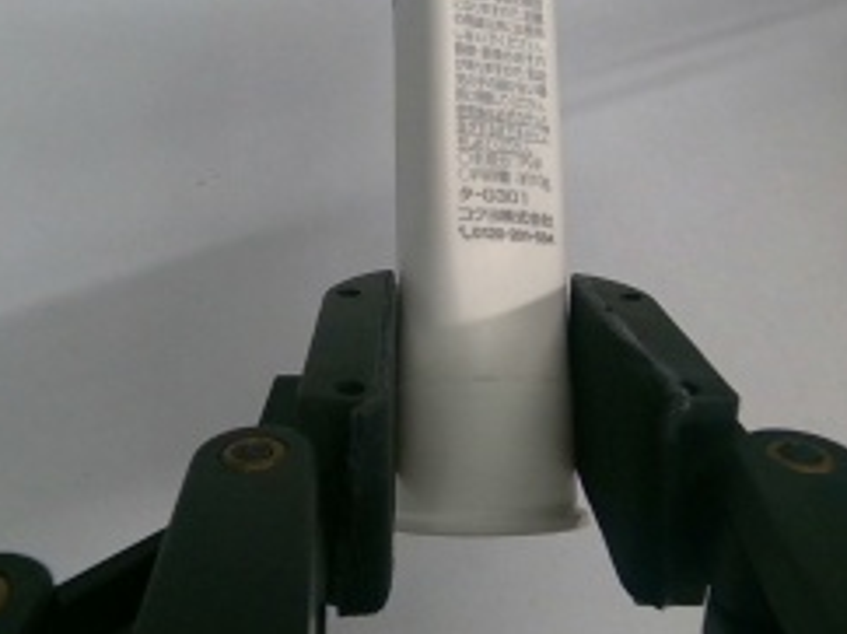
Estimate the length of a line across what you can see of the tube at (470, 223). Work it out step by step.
True size: about 2.2 cm
Edge pixels: (398, 224), (562, 223)
Apparent size = sqrt((562 - 398)^2 + (224 - 223)^2) = 164 px
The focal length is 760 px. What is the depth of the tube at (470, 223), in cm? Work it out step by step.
Distance = focal length * true size / apparent size = 760 * 2.2 / 164 = 10.2 cm
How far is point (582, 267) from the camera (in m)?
0.185
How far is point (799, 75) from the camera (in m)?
0.229
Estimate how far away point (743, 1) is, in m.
0.224
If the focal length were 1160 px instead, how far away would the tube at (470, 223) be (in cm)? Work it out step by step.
Distance = focal length * true size / apparent size = 1160 * 2.2 / 164 = 15.6 cm
